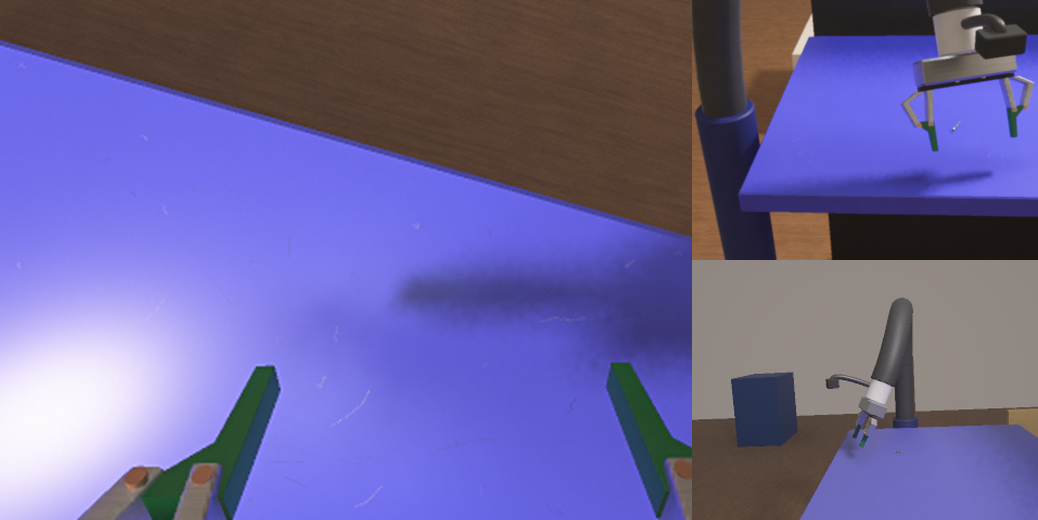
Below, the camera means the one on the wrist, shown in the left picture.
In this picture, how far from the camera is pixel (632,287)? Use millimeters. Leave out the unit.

162

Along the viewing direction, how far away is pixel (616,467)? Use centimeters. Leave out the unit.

17.2

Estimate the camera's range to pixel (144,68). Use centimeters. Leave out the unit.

101.3

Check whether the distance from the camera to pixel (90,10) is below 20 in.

No

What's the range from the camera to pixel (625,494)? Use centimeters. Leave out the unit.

17.2

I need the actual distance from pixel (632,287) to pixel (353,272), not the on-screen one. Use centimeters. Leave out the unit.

10.5

